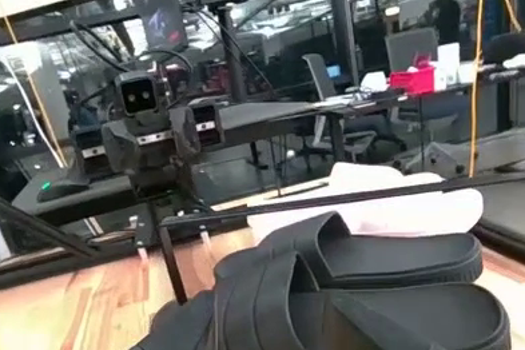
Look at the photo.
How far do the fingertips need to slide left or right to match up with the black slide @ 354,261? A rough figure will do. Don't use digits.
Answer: right by ten centimetres
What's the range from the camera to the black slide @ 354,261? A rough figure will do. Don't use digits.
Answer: thirty-nine centimetres
